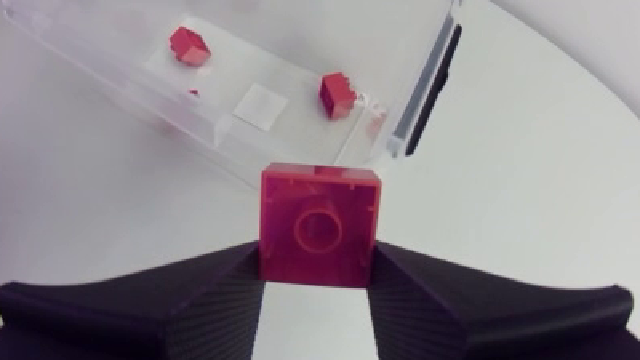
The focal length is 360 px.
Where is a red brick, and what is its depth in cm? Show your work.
Pixel: (320, 223)
Opposite edges: (260, 221), (375, 229)
Span in pixels = √((375 - 260)² + (229 - 221)²) = 115 px
True span ≈ 3.0 cm
Distance from the camera = focal length × true span / span in pixels = 360 × 3.0 / 115 = 9.4 cm
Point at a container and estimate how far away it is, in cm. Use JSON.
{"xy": [439, 36], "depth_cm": 19.7}
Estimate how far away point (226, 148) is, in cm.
14.9
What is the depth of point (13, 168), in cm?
28.7
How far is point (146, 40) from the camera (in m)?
0.338
